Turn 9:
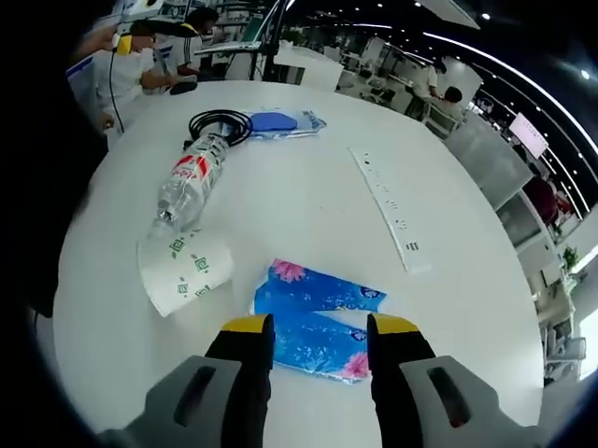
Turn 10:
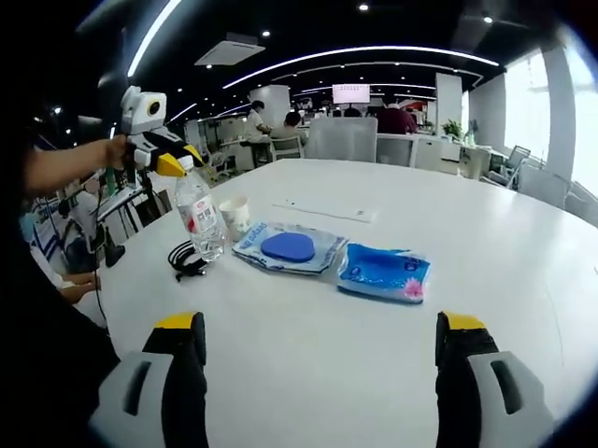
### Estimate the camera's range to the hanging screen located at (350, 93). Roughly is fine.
Approximately 251 cm.

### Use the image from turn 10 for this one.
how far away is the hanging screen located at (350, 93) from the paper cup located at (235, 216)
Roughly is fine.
Somewhere around 302 cm.

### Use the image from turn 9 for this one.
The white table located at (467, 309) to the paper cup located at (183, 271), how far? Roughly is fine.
About 41 cm, straight-line.

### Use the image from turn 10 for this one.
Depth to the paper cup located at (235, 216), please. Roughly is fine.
It's 40 cm away.

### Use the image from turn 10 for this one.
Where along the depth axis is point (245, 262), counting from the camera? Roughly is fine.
I'd estimate 38 cm.

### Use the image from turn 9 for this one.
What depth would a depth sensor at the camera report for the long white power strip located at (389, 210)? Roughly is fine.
33 cm or so.

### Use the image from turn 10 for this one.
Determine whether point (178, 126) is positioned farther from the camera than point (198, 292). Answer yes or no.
yes

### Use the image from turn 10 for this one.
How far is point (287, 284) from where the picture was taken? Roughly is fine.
Roughly 33 cm from the viewpoint.

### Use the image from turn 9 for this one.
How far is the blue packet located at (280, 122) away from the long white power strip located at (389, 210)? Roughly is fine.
Around 29 cm.

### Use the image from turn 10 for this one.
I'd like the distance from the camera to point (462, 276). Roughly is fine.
I'd estimate 30 cm.

